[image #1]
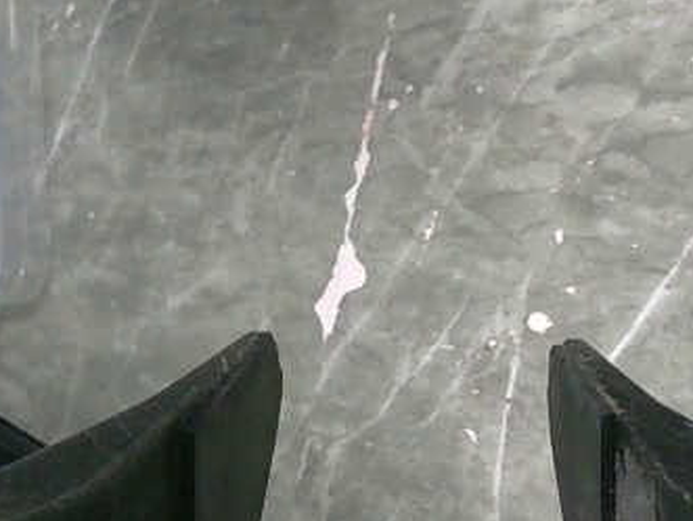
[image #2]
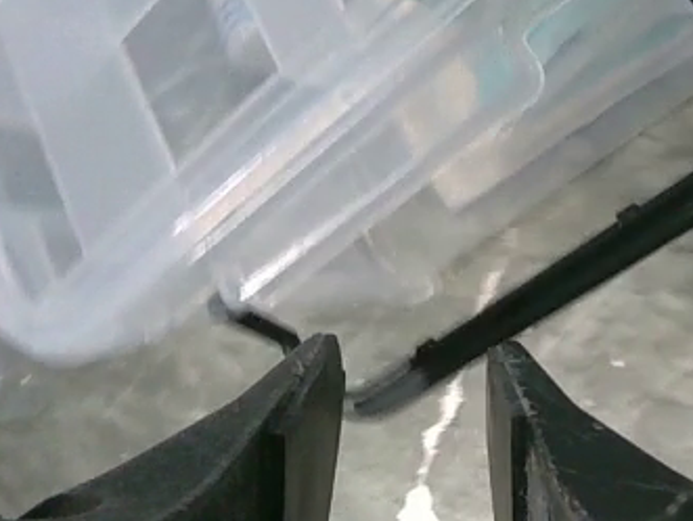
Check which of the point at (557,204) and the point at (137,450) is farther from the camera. the point at (137,450)
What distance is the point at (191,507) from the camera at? 7.5 cm
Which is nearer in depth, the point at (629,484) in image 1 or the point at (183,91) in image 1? the point at (629,484) in image 1
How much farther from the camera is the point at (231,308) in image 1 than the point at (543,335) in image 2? 11.9 cm
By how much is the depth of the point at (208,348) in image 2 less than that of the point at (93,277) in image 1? 9.3 cm
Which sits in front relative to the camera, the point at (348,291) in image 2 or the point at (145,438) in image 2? the point at (348,291) in image 2
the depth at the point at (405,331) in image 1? 29.6 cm
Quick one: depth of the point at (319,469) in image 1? 31.9 cm
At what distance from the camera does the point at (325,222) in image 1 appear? 31.9 cm
